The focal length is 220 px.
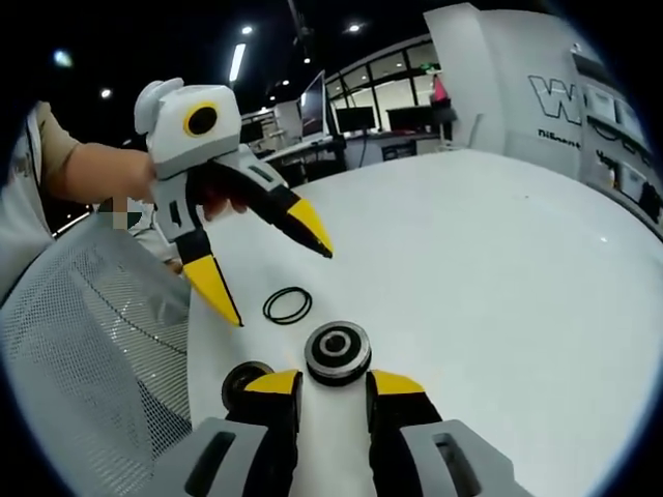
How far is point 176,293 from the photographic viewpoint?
0.827 feet

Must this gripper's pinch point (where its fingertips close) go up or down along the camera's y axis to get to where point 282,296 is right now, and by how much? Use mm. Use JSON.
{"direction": "up", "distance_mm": 28}

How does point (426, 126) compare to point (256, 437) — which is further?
point (426, 126)

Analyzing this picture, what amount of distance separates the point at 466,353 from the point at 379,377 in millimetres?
74

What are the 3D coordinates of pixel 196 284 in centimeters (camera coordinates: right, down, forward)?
(-8.1, 1.3, 11.0)

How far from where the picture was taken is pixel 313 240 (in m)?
0.162

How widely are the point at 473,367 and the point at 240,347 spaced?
177 mm

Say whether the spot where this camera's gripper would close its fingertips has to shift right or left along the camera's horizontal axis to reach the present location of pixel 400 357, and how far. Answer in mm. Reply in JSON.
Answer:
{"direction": "right", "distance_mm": 40}

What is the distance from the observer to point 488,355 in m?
0.113

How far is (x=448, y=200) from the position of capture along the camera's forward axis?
326 mm

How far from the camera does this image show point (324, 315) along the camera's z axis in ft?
0.582

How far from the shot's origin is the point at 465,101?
1.416 metres

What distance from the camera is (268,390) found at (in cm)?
8.0

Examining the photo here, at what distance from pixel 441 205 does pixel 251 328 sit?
318 mm

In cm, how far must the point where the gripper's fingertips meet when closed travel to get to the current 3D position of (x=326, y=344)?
1.5

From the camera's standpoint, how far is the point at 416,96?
2.493 m

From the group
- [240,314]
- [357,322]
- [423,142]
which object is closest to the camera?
[357,322]

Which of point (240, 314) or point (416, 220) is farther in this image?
point (416, 220)

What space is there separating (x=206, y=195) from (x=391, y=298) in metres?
0.193

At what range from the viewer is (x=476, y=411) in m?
0.086

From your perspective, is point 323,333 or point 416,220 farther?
point 416,220

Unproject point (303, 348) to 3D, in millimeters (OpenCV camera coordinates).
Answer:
(-23, 64, 154)

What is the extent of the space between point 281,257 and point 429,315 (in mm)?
187

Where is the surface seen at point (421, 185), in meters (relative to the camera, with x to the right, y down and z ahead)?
(0.177, -0.156, 0.404)

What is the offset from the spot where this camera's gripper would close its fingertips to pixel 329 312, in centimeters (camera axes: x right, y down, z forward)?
(-0.8, -2.0, 5.4)

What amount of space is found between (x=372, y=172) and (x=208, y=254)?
531mm

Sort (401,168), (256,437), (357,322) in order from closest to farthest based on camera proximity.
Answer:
(256,437), (357,322), (401,168)
